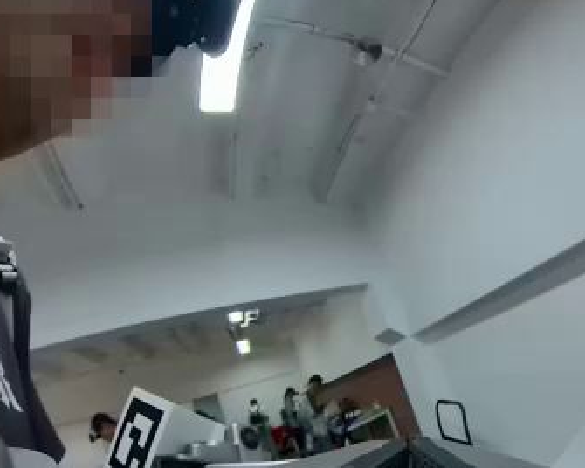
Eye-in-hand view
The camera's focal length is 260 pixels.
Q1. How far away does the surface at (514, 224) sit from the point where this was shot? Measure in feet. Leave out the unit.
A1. 3.5

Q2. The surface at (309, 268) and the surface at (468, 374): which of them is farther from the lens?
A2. surface at (309, 268)

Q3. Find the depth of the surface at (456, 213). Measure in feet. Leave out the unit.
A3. 4.9

